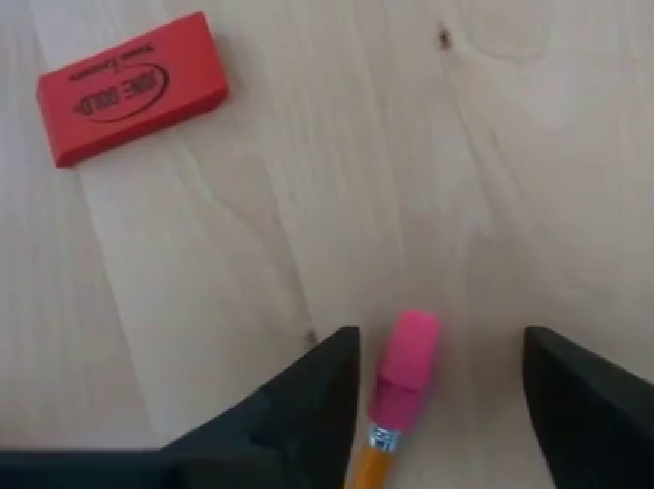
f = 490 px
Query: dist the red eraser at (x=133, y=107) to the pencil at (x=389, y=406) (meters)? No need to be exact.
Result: 0.09 m
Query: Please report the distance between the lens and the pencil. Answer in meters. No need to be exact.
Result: 0.10 m
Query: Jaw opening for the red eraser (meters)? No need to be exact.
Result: 0.02 m
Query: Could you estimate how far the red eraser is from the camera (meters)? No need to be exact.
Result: 0.11 m
